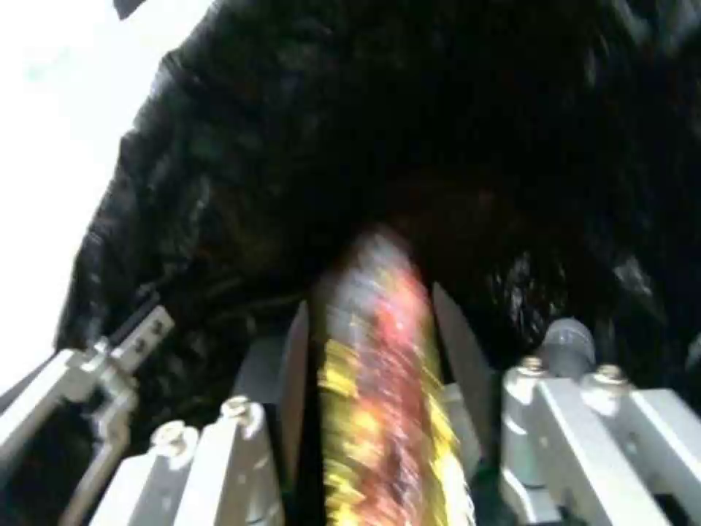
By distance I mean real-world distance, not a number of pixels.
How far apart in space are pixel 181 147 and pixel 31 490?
0.389 ft

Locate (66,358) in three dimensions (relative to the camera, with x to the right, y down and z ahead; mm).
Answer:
(-121, 32, 151)

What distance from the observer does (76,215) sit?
0.402 metres

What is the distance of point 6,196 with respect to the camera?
380 millimetres

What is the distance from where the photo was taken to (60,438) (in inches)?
5.46

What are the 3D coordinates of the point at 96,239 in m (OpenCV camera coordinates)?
(-0.122, -0.007, 0.170)

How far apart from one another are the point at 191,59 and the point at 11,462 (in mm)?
135

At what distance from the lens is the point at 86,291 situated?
17.2 cm

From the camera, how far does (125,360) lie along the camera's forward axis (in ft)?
0.573

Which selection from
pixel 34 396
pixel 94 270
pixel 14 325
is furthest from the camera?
pixel 14 325

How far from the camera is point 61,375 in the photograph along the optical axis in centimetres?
14.4

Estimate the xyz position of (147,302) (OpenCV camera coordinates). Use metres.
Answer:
(-0.105, 0.017, 0.185)

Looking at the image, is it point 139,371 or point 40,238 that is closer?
point 139,371

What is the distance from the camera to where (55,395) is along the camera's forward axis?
0.141m

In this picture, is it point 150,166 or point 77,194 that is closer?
point 150,166

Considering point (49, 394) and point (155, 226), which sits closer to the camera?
point (49, 394)

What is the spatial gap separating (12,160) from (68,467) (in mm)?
385

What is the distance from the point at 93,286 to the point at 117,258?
0.014 metres

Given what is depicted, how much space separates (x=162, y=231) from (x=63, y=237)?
306 millimetres

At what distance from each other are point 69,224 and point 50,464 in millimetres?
344

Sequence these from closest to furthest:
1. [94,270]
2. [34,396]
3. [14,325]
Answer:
1. [34,396]
2. [94,270]
3. [14,325]

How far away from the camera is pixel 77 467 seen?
14.1 centimetres

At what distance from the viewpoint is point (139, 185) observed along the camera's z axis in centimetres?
17.5
